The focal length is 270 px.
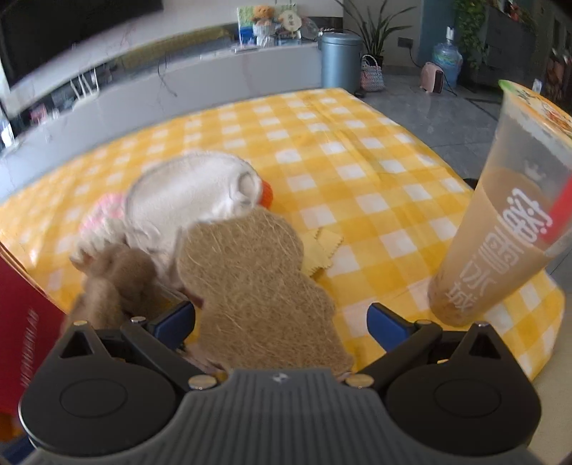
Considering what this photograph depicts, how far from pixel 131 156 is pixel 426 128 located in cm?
132.4

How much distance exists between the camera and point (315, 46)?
123.5 centimetres

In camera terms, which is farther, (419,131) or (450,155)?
(419,131)

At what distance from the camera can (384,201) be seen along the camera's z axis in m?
0.256

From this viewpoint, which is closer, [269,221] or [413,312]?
[269,221]

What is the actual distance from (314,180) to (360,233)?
8.4 centimetres

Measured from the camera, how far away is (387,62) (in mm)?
1635

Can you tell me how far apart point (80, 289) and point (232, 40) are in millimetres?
1675

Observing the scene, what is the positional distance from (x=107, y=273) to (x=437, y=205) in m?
0.302

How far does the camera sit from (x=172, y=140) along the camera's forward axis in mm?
366

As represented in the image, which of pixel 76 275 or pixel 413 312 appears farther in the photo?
pixel 76 275

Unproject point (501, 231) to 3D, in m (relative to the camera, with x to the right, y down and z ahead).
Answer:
(0.106, -0.005, 0.098)

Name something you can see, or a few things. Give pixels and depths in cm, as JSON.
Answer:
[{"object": "tan bread-shaped plush", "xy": [250, 279], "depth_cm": 13.6}]

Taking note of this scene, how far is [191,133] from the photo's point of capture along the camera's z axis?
0.374 metres

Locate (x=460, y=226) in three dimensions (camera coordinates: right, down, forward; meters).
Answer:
(0.112, -0.009, 0.142)

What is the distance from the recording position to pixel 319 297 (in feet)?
0.438

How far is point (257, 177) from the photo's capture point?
0.209 m

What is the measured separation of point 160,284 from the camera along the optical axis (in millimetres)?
174
